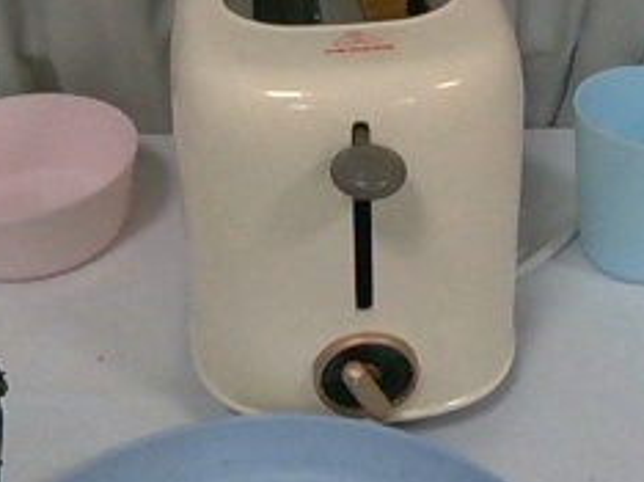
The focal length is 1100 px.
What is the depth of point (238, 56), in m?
0.383
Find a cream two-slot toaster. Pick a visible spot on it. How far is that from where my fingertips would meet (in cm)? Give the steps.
Where the fingertips would meet: pixel (403, 367), depth ≈ 10.0 cm
Cream two-slot toaster: pixel (350, 150), depth ≈ 35.8 cm
Ahead = object depth - fingertip depth = 35.8 - 10.0 = 25.8 cm
Right of the fingertips ≈ 0.3 cm
Down from the fingertips ≈ -1.3 cm
Straight-line distance = √(ahead² + right² + down²) = √(25.8² + 0.3² + (-1.3)²) = 25.8 cm
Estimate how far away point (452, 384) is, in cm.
42.7
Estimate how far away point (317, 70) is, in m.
0.372
